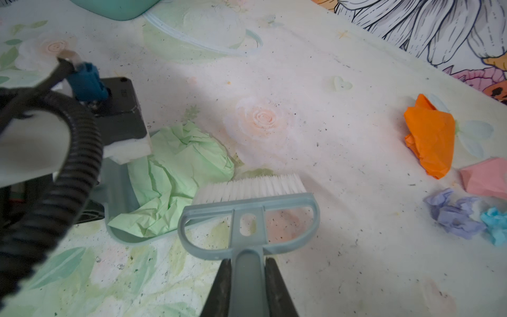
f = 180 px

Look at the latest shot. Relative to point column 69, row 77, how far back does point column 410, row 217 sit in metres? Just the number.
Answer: 0.135
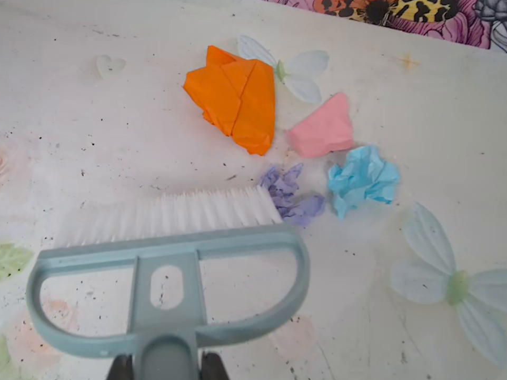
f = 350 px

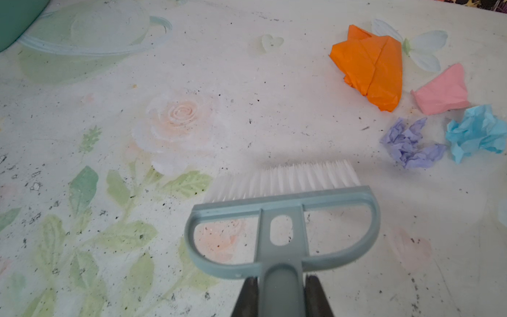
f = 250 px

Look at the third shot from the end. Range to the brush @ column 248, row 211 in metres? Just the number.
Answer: 0.120
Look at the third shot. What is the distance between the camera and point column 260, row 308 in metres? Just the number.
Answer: 0.075
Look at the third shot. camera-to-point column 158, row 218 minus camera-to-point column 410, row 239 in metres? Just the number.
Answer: 0.050
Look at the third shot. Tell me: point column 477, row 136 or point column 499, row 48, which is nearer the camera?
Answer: point column 477, row 136
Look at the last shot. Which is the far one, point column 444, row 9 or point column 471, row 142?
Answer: point column 444, row 9
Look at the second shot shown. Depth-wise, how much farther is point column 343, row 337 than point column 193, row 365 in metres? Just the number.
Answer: 0.195
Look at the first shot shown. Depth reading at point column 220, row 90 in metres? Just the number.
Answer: 0.288
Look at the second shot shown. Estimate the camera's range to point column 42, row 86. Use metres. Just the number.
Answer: 0.325
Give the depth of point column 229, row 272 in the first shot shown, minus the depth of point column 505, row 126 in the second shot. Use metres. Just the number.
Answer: -0.346
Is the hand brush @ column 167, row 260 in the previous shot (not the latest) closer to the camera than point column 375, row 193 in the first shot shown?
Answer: Yep
